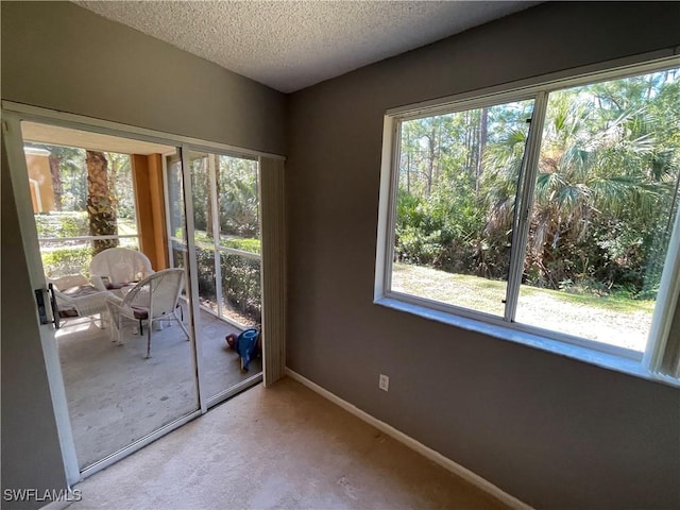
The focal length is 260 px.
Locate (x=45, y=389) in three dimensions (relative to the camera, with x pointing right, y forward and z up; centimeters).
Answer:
(-142, 127, -65)

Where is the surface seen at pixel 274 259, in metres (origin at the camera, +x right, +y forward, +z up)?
(-0.56, 2.27, -0.04)

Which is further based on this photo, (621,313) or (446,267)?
(446,267)

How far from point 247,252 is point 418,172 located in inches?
67.9

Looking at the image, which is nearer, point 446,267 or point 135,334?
point 446,267

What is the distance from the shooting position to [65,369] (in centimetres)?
207

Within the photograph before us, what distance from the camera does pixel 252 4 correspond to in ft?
3.90

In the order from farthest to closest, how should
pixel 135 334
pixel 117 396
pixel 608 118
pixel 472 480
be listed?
pixel 135 334 → pixel 117 396 → pixel 472 480 → pixel 608 118

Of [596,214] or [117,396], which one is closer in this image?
[596,214]

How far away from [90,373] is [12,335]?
4.19 ft

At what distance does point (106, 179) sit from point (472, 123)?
232cm

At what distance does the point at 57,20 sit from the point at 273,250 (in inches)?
63.8

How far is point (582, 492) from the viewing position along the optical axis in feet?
4.04

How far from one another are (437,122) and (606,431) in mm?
1739

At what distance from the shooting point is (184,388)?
2.12 meters

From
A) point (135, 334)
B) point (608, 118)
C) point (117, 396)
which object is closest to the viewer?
point (608, 118)

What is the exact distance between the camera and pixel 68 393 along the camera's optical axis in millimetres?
1967

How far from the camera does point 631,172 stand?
1.11 m

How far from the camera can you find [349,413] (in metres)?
2.04

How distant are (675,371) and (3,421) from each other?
9.19 ft

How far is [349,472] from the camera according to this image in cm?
157

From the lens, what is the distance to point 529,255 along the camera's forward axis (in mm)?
1359

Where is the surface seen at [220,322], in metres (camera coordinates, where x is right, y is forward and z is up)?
(-1.34, 2.95, -0.76)
